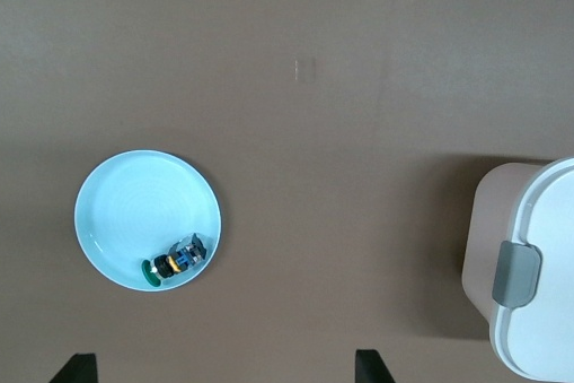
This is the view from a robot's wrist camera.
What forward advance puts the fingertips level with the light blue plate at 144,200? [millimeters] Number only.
408
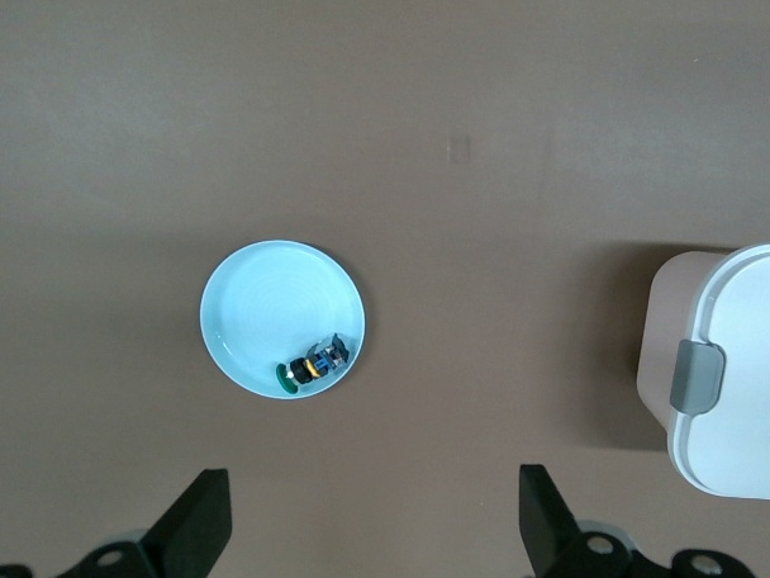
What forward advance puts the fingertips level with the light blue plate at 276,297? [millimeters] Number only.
407
